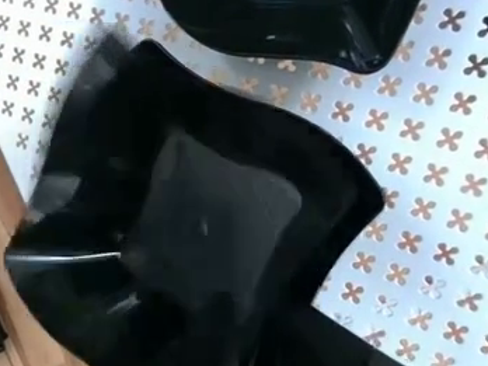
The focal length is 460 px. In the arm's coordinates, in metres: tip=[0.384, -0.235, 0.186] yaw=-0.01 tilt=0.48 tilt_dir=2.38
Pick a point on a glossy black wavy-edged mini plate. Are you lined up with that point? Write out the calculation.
Glossy black wavy-edged mini plate: at (345, 34)
Where the gripper would land: (299, 278)
Error right in the image ~ 0.017 m
Error up in the image ~ 0.071 m
Image right, in the arm's axes = (cos(yaw), sin(yaw)) = (cos(-0.01), sin(-0.01)) = (1.000, -0.010)
Image up, in the arm's axes = (-sin(yaw), cos(yaw)) = (0.010, 1.000)
Move = error right * image right + error up * image up = 0.017 * (1.000, -0.010) + 0.071 * (0.010, 1.000) = (0.018, 0.071) m
New position = tip + move = (0.384, -0.235) + (0.018, 0.071) = (0.402, -0.164) m
Length of the move = sqrt(0.018**2 + 0.071**2) = 0.073 m
Lined up (within 0.02 m)? 0.073 >= 0.02, so no
